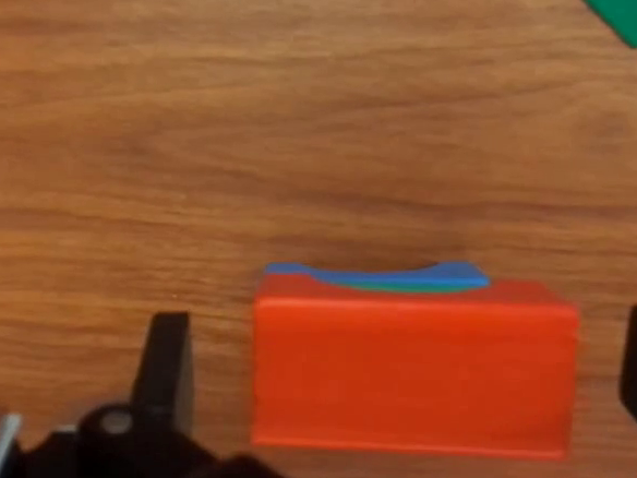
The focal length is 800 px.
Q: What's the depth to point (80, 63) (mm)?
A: 232 mm
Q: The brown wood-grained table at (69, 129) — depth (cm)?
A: 23.4 cm
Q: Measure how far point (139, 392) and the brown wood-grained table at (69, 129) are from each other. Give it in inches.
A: 5.3 in
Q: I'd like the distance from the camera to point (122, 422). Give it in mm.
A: 111 mm
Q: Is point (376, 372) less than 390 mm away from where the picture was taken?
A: yes
